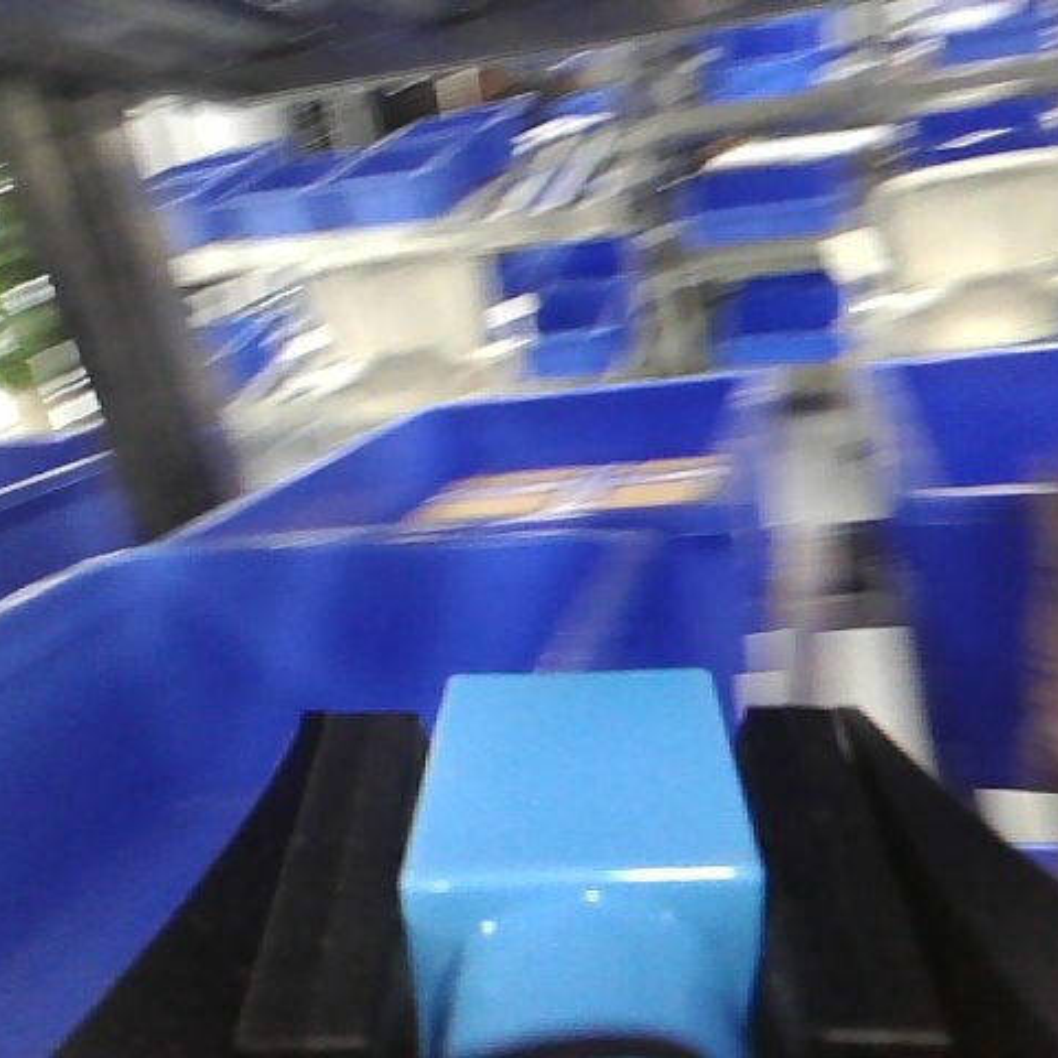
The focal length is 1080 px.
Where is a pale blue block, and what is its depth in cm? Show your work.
Pixel: (580, 862)
Endpoints: (406, 862), (759, 862)
Span in pixels = 759 - 406 = 353 px
Physical span: about 2.7 cm
Distance = focal length * physical span / span in pixels = 1080 * 2.7 / 353 = 8.3 cm
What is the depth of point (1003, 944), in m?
0.071
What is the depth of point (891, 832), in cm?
8.7
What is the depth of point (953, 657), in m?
0.574
